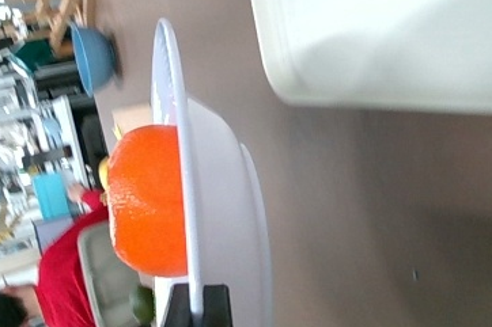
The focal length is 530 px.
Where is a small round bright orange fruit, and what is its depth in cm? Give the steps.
Position in the image: (146, 200)
Endpoints: (140, 127), (150, 275)
Apparent span = √((150 − 140)² + (275 − 127)²) = 148 px
Real span ≈ 5.7 cm
Distance from the camera = focal length × real span ÷ apparent span = 530 × 5.7 ÷ 148 = 20.4 cm
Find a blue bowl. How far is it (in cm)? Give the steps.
Position in the image: (94, 50)
Endpoints: (90, 29), (100, 87)
Apparent span = √((100 − 90)² + (87 − 29)²) = 59 px
Real span ≈ 11.0 cm
Distance from the camera = focal length × real span ÷ apparent span = 530 × 11.0 ÷ 59 = 98.8 cm
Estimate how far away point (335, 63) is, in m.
0.337
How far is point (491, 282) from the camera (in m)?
0.263
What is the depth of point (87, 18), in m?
1.057
